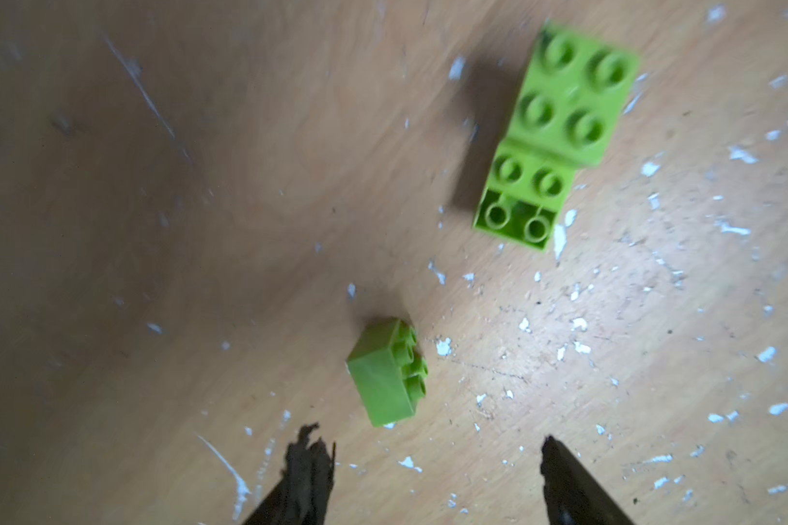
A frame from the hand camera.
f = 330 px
With the lime green lego brick at x=581, y=73 as the goal, is the required motion of the lime green studded plastic brick at x=387, y=368 to the left or to the right in the image? Return JSON. Answer: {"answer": "right"}
Compared to the lime green lego brick at x=581, y=73, which way vertically is the lime green studded plastic brick at x=387, y=368 in the image, down or up? Return JSON. Answer: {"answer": "down"}
